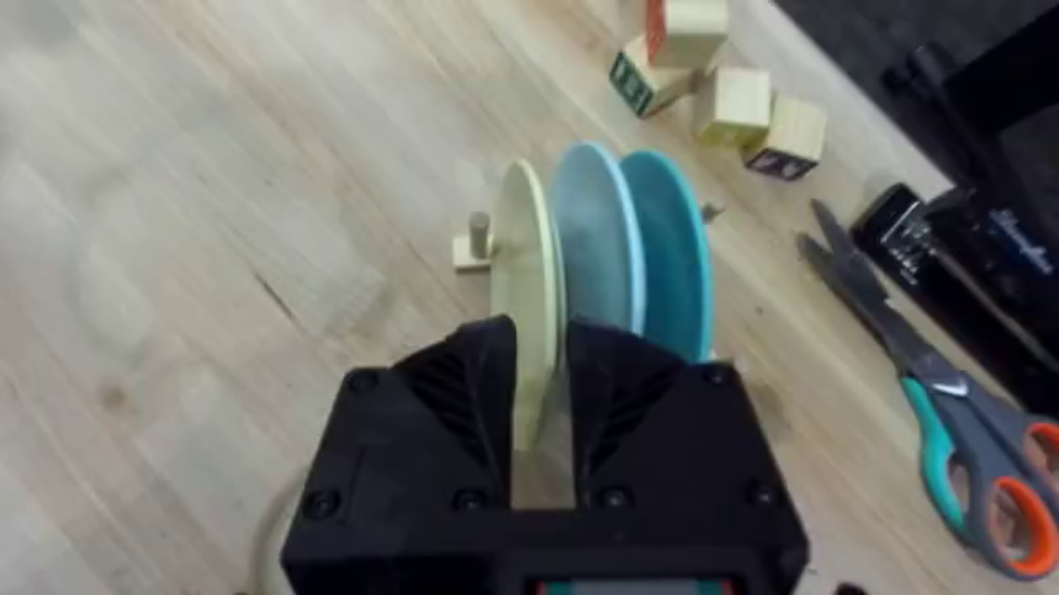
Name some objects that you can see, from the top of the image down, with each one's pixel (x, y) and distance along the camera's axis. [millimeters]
1. wooden letter block: [647, 90]; 309 mm
2. wooden letter block: [733, 104]; 306 mm
3. wooden letter block: [793, 144]; 307 mm
4. scissors: [987, 465]; 297 mm

